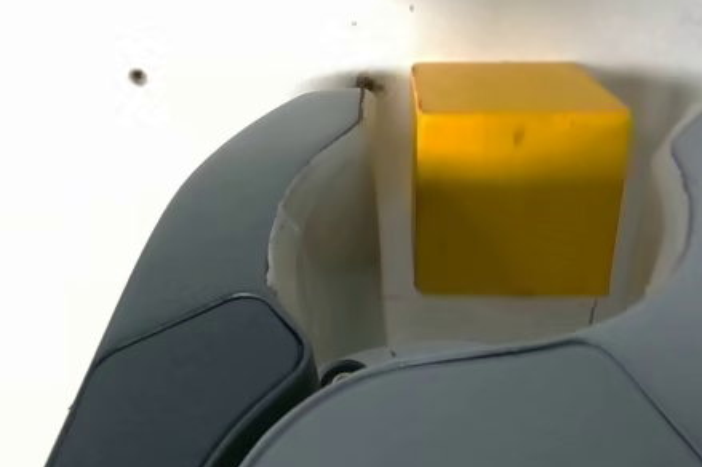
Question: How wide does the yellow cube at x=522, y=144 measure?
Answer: Around 4.1 cm, I'd say.

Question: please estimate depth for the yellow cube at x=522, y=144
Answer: It's 12.1 cm away.

